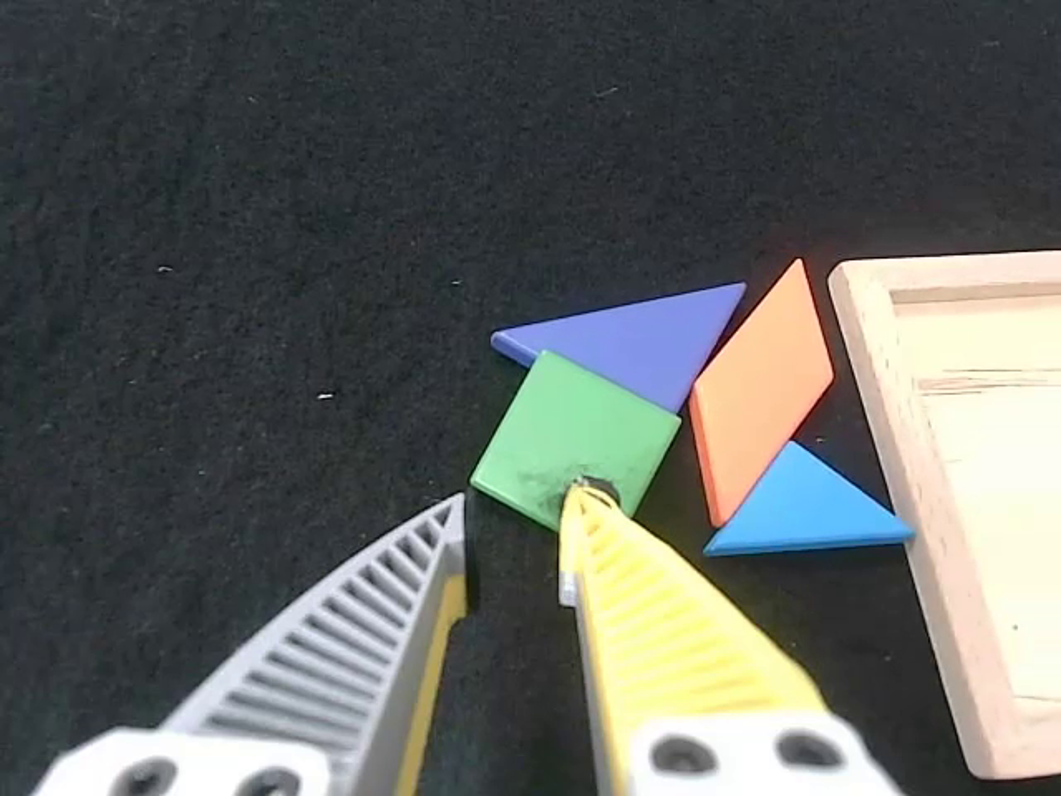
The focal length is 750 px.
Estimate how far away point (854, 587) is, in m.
0.17
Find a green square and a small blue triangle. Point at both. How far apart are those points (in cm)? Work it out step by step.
Green square: pixel (572, 423), depth ≈ 16.2 cm
Small blue triangle: pixel (801, 506), depth ≈ 16.5 cm
Offset across the image ≈ 5.3 cm
Depth offset = 16.5 − 16.2 = 0.3 cm
Distance = √(offset across the image² + depth offset²) = √(5.3² + 0.3²) = 5.3 cm
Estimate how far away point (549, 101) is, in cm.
21.6
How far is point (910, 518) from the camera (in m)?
0.17
